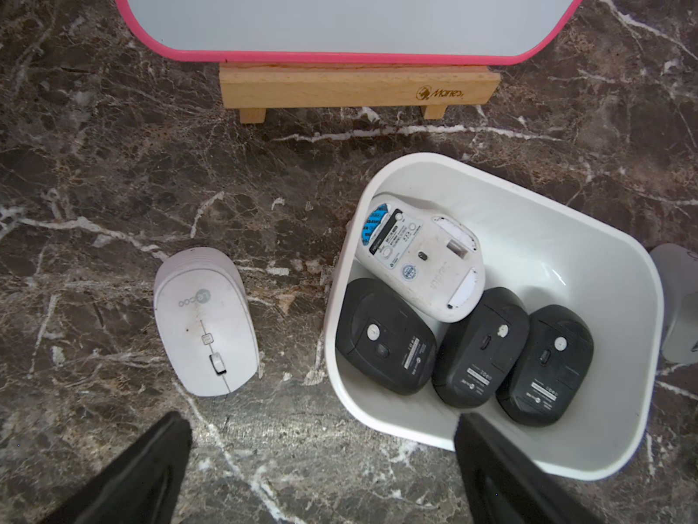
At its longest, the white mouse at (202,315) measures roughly 97 mm.
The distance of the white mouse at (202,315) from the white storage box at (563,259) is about 304 mm.
